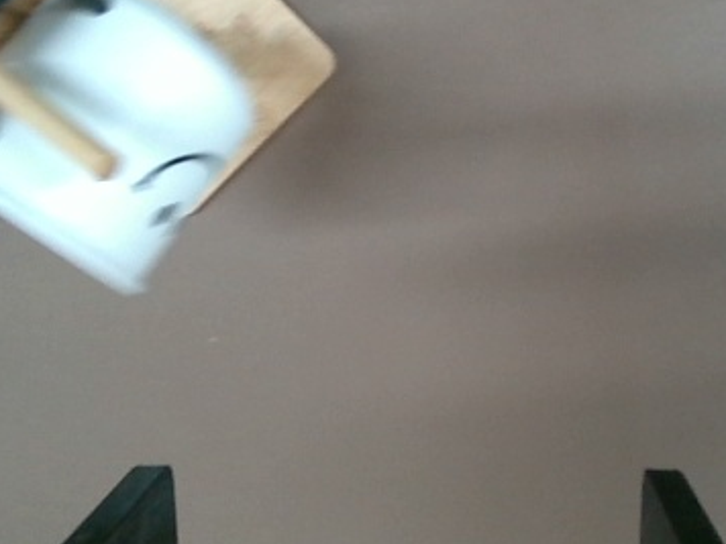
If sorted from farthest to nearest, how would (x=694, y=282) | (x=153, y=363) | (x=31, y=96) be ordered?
1. (x=153, y=363)
2. (x=694, y=282)
3. (x=31, y=96)

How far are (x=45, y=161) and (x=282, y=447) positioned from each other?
1.243 ft

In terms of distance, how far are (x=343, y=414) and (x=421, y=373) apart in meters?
0.065

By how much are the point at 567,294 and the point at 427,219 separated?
118 mm

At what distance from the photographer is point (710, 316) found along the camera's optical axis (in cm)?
56.8

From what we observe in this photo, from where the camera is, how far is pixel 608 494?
1.972 feet

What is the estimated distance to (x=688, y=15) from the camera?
0.524m

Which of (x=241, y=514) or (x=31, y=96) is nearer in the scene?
(x=31, y=96)

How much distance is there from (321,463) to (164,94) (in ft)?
1.279

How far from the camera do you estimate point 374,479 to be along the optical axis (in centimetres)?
61.0

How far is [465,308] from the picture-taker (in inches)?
22.76

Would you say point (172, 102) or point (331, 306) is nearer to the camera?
point (172, 102)

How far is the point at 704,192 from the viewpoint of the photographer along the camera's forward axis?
0.549m

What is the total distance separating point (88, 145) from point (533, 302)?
402 mm

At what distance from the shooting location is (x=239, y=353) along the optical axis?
0.596 m

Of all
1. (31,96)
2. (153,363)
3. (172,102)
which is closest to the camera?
(31,96)

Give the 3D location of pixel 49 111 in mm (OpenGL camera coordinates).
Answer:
(-90, 47, -237)

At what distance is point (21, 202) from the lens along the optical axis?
10.94 inches

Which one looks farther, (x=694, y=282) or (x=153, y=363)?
(x=153, y=363)

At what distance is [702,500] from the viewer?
1.960ft

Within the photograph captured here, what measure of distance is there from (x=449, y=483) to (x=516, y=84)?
30.2cm

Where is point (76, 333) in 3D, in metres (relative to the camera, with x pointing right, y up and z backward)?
(-0.204, -0.043, -0.600)

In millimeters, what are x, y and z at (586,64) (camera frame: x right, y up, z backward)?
(158, 147, -536)
